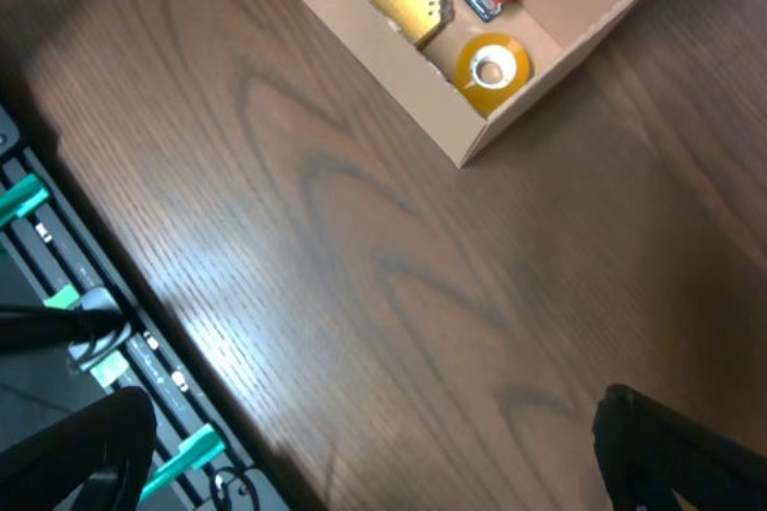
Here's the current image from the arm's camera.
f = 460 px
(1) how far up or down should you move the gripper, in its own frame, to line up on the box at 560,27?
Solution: up 8.4 cm
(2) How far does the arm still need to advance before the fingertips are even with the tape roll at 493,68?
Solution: about 31.6 cm
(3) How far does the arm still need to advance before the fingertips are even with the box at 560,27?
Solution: about 33.9 cm
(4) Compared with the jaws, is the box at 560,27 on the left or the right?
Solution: right
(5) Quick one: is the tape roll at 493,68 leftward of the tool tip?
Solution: no
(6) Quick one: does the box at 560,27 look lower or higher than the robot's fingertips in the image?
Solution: higher
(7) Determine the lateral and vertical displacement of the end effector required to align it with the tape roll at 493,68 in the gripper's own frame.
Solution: right 9.6 cm, then up 5.3 cm
